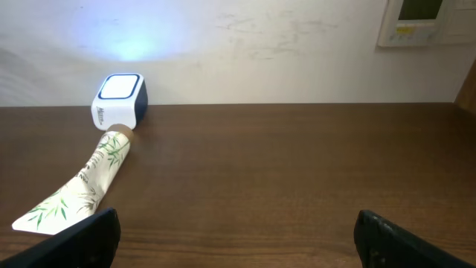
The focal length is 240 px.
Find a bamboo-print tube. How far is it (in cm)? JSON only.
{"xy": [70, 205], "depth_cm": 28.0}
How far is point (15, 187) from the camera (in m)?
0.361
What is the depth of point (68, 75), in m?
0.599
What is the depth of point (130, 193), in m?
0.348
